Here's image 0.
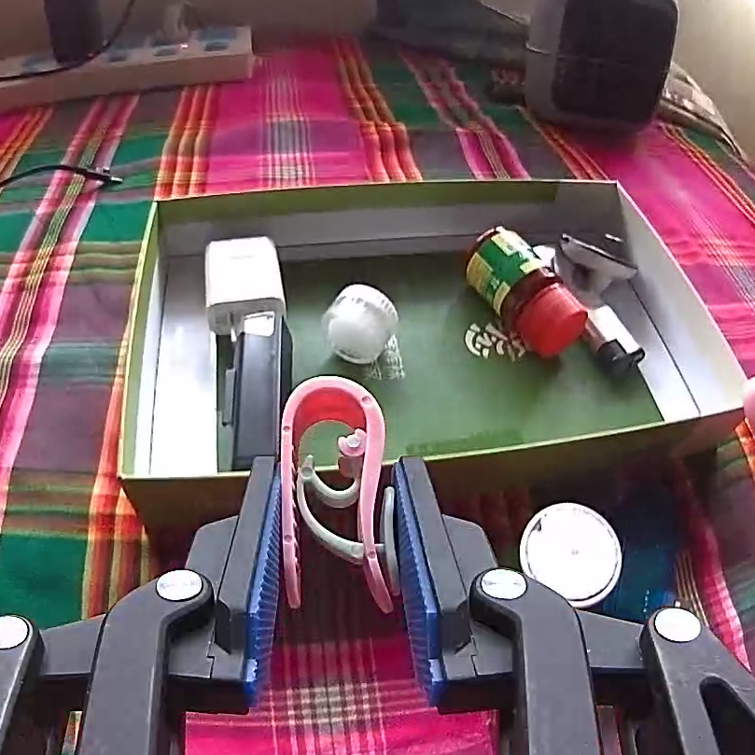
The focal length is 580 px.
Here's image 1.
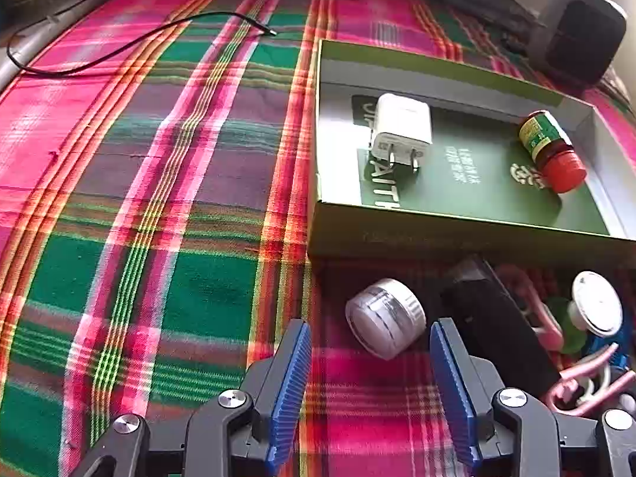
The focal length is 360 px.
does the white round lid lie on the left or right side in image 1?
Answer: right
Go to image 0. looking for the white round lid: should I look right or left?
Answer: right
